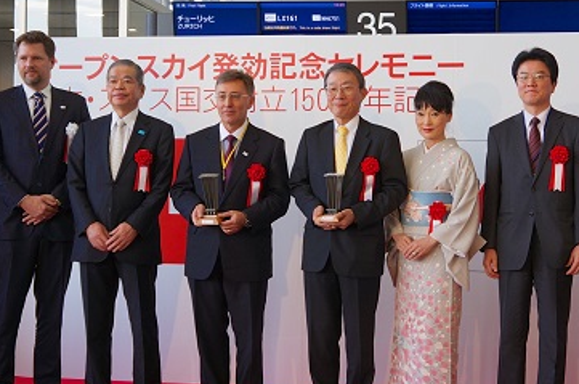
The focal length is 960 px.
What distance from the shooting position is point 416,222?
422 cm

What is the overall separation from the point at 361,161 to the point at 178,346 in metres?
1.88

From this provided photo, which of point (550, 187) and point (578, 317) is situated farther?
point (578, 317)

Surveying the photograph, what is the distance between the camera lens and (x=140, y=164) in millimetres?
4423

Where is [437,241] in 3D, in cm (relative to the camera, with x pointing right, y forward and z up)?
(64, 413, -22)

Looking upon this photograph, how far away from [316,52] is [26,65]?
62.6 inches

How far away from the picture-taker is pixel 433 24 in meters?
6.47

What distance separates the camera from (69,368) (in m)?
5.64

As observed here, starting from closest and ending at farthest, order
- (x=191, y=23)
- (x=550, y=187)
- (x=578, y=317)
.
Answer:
(x=550, y=187) → (x=578, y=317) → (x=191, y=23)

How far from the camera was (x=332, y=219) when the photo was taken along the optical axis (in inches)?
160

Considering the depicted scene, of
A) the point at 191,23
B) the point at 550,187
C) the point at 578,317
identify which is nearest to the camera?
the point at 550,187

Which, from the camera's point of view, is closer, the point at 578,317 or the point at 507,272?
the point at 507,272

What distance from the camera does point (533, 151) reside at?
13.7ft

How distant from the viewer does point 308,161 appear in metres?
4.37

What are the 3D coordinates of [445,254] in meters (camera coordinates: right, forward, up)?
(0.68, 4.15, -0.27)

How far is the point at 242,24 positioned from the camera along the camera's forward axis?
666 centimetres

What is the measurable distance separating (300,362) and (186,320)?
27.1 inches

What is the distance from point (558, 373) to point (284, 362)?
5.83 feet

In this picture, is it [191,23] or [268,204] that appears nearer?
[268,204]

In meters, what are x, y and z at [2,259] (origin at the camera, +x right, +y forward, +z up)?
(-1.35, 4.63, -0.32)

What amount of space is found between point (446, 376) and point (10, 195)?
2137mm

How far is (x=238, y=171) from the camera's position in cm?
437

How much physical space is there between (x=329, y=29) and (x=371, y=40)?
132 cm
